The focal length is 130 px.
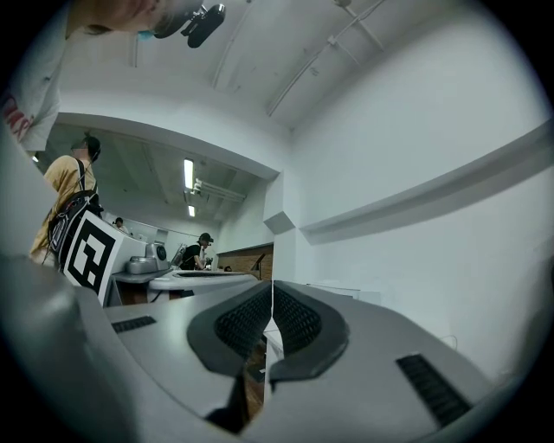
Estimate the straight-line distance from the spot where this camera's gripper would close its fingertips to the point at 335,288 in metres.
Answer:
0.64

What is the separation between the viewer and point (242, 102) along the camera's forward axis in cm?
151.9

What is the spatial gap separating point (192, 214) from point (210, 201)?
1.48 metres

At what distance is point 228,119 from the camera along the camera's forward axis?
1286mm

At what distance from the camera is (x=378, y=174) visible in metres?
0.68

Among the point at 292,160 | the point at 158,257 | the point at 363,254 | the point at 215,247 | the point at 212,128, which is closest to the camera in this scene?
the point at 158,257

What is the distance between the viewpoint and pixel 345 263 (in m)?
0.90

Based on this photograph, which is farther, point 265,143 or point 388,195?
point 265,143

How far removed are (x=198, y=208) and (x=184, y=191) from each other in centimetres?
178.8

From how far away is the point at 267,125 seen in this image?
1.64 meters

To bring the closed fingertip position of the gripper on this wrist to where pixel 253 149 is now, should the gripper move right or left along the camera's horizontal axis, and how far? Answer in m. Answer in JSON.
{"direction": "left", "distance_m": 0.251}

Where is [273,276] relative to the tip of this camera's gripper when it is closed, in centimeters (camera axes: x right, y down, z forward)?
(-1.8, 58.9, 124.1)

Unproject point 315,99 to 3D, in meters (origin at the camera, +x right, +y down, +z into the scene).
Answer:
(0.543, -1.638, 1.398)

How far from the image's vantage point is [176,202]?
5034 millimetres

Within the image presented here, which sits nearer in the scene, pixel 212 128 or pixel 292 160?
pixel 212 128

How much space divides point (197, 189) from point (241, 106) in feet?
7.76

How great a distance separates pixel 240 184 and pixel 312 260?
2.90 meters

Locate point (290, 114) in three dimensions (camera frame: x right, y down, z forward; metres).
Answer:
(0.214, -1.554, 1.671)

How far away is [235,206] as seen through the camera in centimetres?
420.3

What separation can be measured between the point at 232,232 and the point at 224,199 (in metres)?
1.25

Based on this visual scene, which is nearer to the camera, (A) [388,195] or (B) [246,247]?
(A) [388,195]

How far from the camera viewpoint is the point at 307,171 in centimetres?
132.4

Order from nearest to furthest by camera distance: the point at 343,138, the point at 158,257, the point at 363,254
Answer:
1. the point at 158,257
2. the point at 363,254
3. the point at 343,138

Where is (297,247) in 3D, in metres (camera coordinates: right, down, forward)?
(0.193, 0.271, 1.170)

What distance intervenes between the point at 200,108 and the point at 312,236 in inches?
75.29

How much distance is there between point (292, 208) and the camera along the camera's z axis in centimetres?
128.3

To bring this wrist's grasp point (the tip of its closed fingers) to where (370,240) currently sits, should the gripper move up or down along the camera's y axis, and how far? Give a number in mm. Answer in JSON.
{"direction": "down", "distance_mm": 110}
